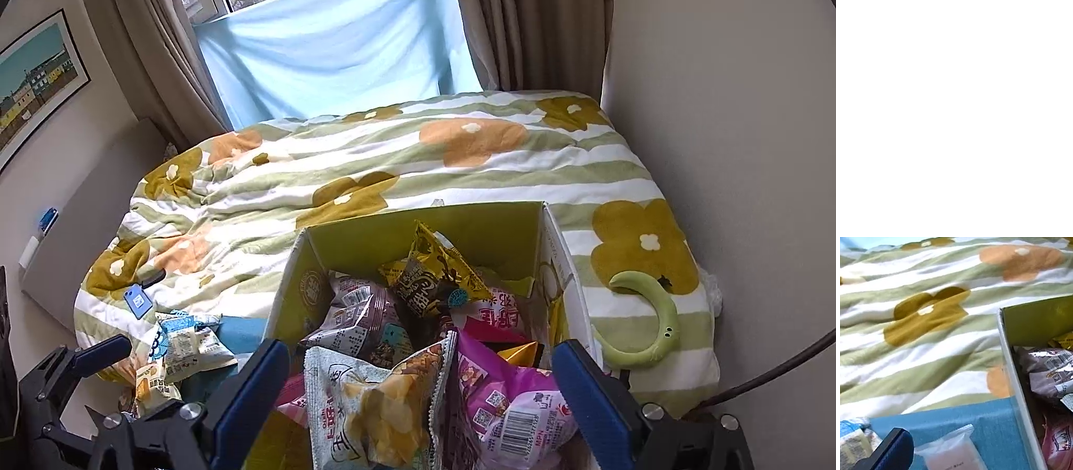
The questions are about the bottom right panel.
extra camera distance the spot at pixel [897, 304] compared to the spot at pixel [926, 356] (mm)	167
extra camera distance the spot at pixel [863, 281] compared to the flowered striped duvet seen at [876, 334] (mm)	163
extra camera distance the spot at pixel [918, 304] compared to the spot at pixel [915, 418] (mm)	419
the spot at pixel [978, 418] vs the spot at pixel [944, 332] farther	spot at pixel [944, 332]
